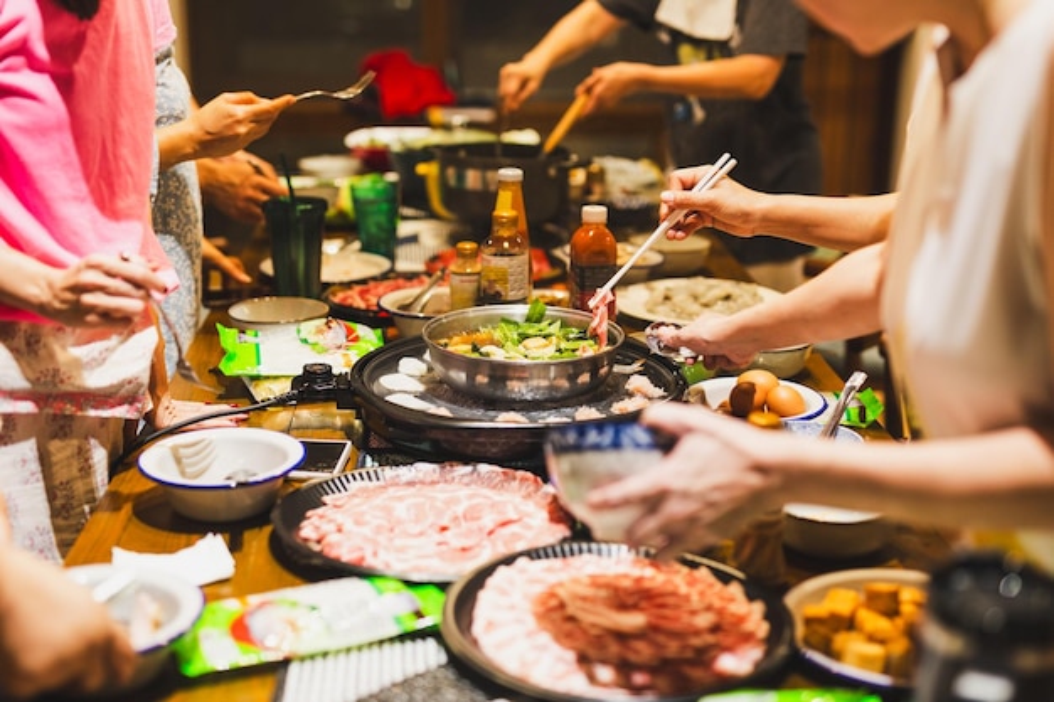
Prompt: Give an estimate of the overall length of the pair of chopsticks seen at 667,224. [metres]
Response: Approx. 0.24 m

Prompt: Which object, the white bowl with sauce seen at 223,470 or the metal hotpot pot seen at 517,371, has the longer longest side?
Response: The metal hotpot pot

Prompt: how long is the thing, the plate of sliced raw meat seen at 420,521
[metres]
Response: Approx. 0.27 m

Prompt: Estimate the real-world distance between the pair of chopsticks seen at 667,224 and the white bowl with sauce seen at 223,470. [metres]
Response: Approx. 0.60 m

